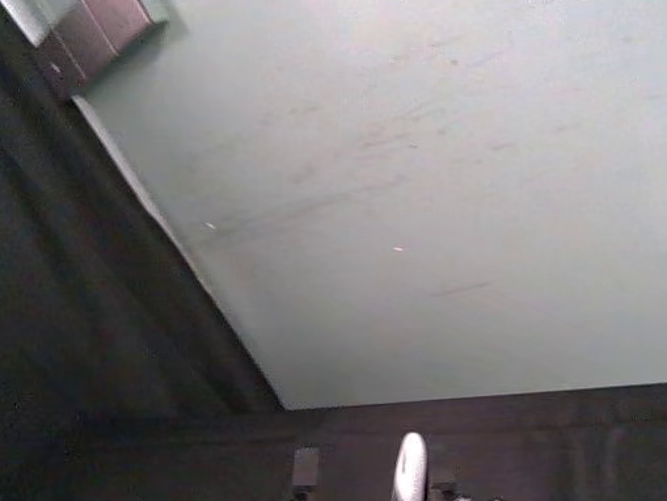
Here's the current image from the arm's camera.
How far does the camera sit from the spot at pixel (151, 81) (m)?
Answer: 0.827 metres
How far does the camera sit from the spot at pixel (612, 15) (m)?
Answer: 0.534 metres
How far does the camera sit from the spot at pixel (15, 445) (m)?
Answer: 0.835 metres
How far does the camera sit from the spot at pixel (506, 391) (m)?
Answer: 0.823 metres
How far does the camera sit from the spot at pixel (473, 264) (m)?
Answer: 0.739 metres
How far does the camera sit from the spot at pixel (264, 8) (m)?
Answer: 0.689 metres
